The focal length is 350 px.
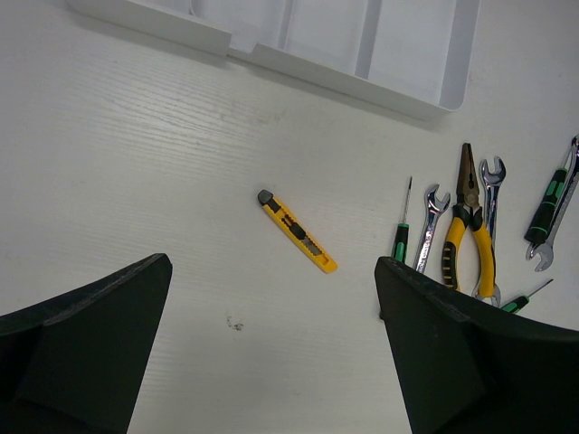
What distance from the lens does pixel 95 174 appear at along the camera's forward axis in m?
0.283

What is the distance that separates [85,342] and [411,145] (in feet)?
1.130

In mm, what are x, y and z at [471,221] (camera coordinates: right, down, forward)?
(196, -1, 370)

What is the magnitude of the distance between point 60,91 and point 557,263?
0.542m

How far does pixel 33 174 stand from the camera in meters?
0.271

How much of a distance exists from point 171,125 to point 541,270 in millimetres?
431

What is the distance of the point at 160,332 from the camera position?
295 millimetres

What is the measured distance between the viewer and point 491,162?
389mm

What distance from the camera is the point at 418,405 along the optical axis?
0.105m

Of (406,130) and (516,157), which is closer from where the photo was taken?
(406,130)

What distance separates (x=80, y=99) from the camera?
0.918ft

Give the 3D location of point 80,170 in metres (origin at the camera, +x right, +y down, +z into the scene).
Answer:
(-0.164, -0.042, 0.280)

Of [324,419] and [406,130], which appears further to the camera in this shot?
[406,130]

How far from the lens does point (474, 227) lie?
0.370 meters

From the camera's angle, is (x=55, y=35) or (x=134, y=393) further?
(x=55, y=35)

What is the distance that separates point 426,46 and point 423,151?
0.358ft

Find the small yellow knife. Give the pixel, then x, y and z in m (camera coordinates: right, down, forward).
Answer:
(296, 231), at (0.009, 0.007, 0.320)

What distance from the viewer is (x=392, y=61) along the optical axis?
352 millimetres
